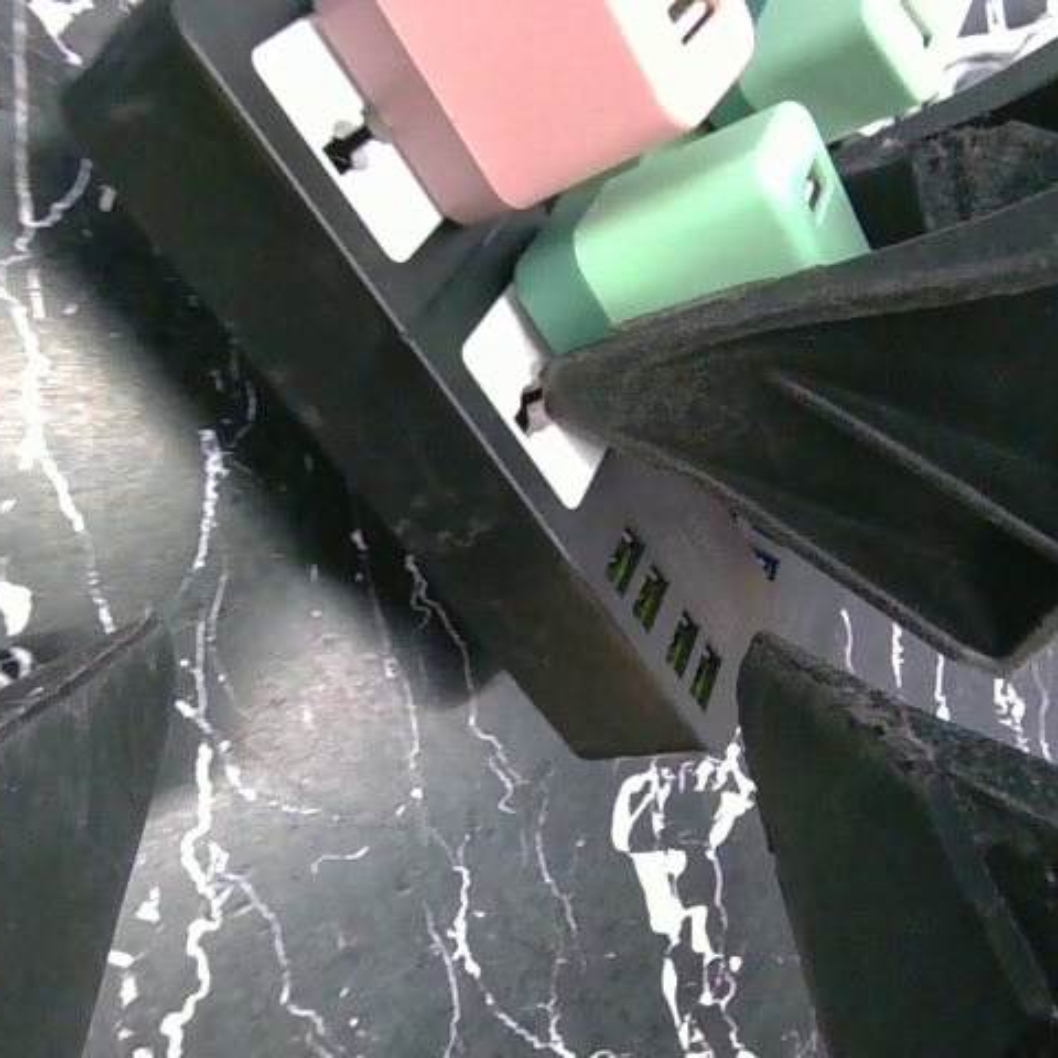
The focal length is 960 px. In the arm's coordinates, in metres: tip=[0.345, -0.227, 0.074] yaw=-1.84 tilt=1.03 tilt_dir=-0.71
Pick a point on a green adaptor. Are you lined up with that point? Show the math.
Green adaptor: pixel (724, 214)
Spot straight below the gripper: (288, 626)
Offset right in the picture ~ 0.020 m
Offset up in the picture ~ 0.062 m
Picture right, in the arm's axes = (cos(yaw), sin(yaw)) = (cos(-1.84), sin(-1.84)) = (-0.266, -0.964)
Picture up, in the arm's axes = (-sin(yaw), cos(yaw)) = (0.964, -0.266)
Move = offset right * picture right + offset up * picture up = 0.020 * (-0.266, -0.964) + 0.062 * (0.964, -0.266) = (0.054, -0.036) m
New position = tip + move = (0.345, -0.227) + (0.054, -0.036) = (0.399, -0.263) m
Length of the move = sqrt(0.054**2 + (-0.036)**2) = 0.065 m
Lined up (within 0.02 m)? 0.065 >= 0.02, so no
